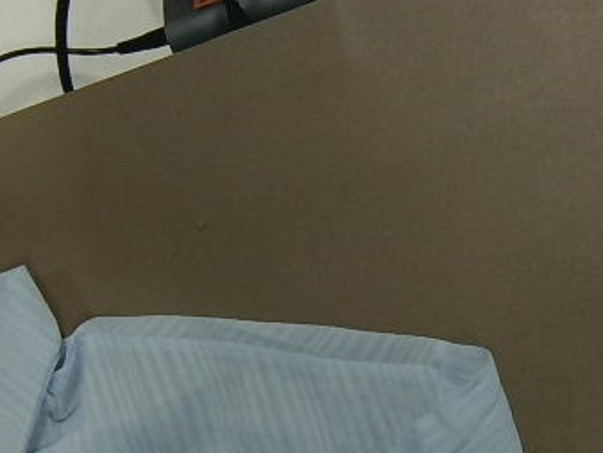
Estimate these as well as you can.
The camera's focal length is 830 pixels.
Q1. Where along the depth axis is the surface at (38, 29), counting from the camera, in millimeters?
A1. Approximately 530 millimeters.

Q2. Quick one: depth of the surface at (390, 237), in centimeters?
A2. 32.0 centimeters or so.

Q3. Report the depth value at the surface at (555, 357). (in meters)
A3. Estimated at 0.290 meters.

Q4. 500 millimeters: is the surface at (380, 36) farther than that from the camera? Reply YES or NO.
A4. NO

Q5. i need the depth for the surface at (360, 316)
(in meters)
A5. I'd estimate 0.315 meters.

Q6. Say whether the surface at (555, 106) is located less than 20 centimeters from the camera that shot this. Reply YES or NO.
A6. NO

